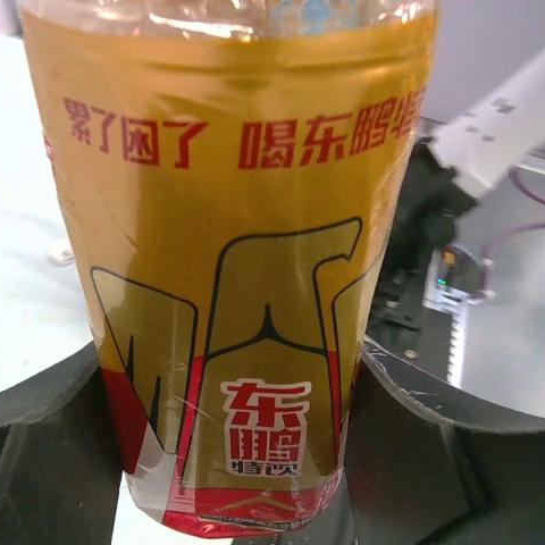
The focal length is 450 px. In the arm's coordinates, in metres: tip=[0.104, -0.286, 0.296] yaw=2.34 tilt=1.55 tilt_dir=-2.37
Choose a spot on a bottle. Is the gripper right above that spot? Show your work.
Bottle: at (229, 136)
Where the gripper would land: (221, 505)
Offset right in the picture ≈ -0.005 m
Offset up in the picture ≈ -0.025 m (measured in the arm's xy plane; from this camera angle, the point appears above the landing spot)
Picture right, in the arm's axes = (cos(yaw), sin(yaw)) = (cos(2.34), sin(2.34)) = (-0.696, 0.718)
Picture up, in the arm's axes = (-sin(yaw), cos(yaw)) = (-0.718, -0.696)
Move = offset right × picture right + offset up × picture up = -0.005 × (-0.696, 0.718) + (-0.025) × (-0.718, -0.696) = (0.021, 0.014) m
Goal = tip + move = (0.104, -0.286) + (0.021, 0.014) = (0.125, -0.272) m
Distance to move = √(0.021² + 0.014²) = 0.025 m
Lined up (within 0.02 m)? 0.025 ≥ 0.02, so no
